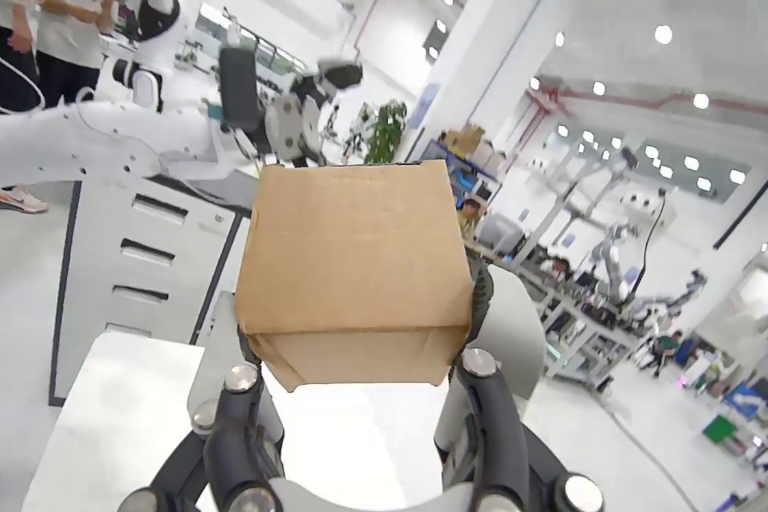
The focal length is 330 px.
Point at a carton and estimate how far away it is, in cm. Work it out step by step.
Pixel: (350, 252)
Opposite edges: (238, 281), (469, 272)
Apparent span = sqrt((469 - 238)^2 + (281 - 272)^2) = 231 px
Real span: about 7.3 cm
Depth = focal length * real span / apparent span = 330 * 7.3 / 231 = 10.4 cm
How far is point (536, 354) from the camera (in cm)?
9.0
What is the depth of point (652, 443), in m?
3.56
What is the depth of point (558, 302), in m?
3.93
